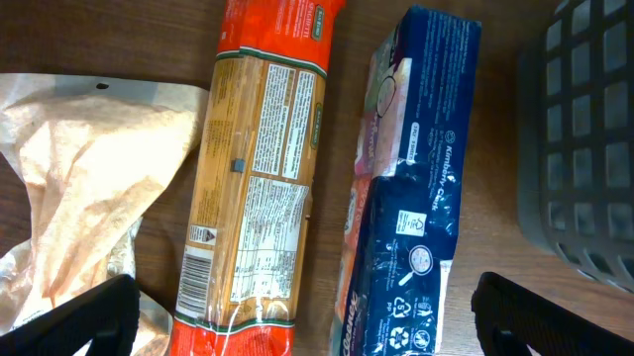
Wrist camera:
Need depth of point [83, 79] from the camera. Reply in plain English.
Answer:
Looking through the camera, point [83, 79] is about 22.7 cm away.
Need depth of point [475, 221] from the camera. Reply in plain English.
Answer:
Looking through the camera, point [475, 221] is about 28.0 cm away.
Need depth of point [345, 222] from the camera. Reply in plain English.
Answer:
Looking through the camera, point [345, 222] is about 26.2 cm away.
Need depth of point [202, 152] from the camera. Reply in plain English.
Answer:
Looking through the camera, point [202, 152] is about 22.2 cm away.
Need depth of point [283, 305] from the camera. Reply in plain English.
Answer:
Looking through the camera, point [283, 305] is about 22.6 cm away.
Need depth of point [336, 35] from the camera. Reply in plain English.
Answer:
Looking through the camera, point [336, 35] is about 27.3 cm away.
